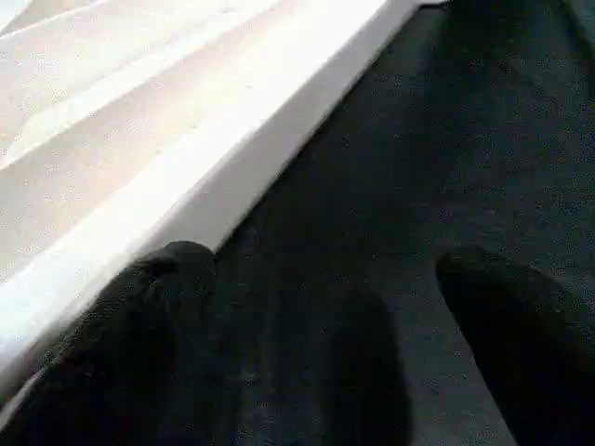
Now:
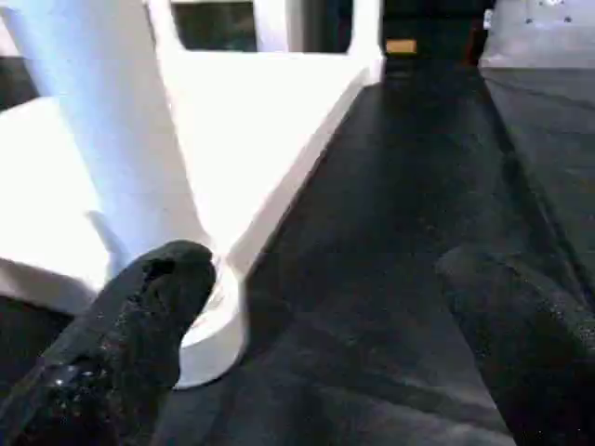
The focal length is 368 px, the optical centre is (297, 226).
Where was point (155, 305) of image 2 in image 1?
on the gripper
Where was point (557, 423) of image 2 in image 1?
on the gripper
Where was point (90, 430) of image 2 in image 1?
on the gripper
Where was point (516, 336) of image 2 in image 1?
on the gripper
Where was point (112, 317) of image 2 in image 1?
on the gripper
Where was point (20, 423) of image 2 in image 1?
on the gripper
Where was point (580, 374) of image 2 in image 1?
on the gripper
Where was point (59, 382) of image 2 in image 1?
on the gripper
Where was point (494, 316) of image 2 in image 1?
on the gripper
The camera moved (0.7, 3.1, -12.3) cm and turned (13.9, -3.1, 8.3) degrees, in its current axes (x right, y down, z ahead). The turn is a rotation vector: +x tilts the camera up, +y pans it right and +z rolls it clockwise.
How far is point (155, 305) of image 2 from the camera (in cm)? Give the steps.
In image 1: it moves with the camera, so can't triangulate
Depth ≈ 7.2 cm
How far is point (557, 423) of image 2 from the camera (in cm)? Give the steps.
In image 1: it moves with the camera, so can't triangulate
Depth ≈ 6.4 cm
